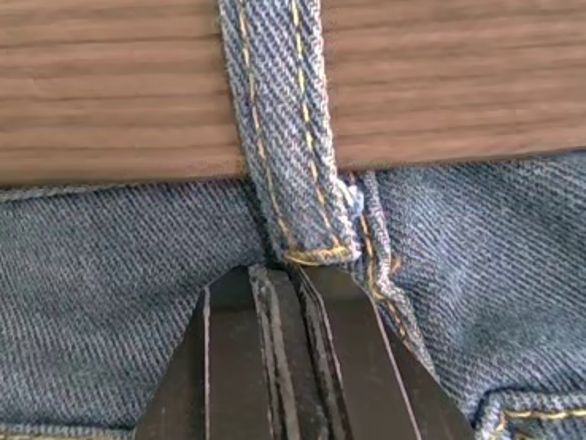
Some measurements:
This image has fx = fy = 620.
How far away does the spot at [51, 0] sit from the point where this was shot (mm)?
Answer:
87 millimeters
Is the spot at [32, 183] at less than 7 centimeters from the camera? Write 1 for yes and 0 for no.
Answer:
0
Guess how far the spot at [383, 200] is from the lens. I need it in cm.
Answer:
9 centimeters
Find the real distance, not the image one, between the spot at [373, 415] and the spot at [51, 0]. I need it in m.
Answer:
0.07 meters
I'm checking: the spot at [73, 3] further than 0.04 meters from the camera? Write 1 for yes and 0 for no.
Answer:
1
